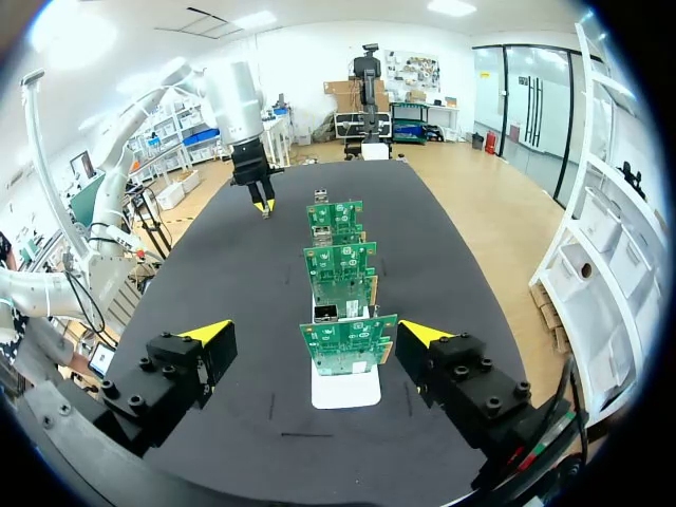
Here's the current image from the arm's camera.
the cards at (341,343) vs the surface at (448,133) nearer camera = cards at (341,343)
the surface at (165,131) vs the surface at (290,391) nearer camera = surface at (290,391)
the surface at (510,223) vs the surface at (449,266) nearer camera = surface at (449,266)
